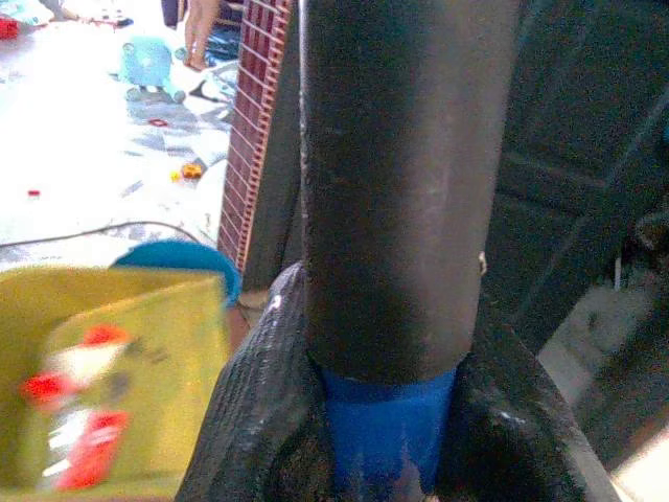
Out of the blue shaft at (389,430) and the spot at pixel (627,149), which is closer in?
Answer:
The blue shaft at (389,430).
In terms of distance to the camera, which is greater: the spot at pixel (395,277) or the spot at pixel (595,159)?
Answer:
The spot at pixel (595,159).
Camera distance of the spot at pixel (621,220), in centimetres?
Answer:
96.9 cm.
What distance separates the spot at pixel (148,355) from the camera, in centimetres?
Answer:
52.0 cm.
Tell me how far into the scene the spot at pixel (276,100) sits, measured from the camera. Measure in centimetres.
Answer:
90.5 cm.
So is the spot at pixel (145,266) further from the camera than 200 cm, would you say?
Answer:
Nope.
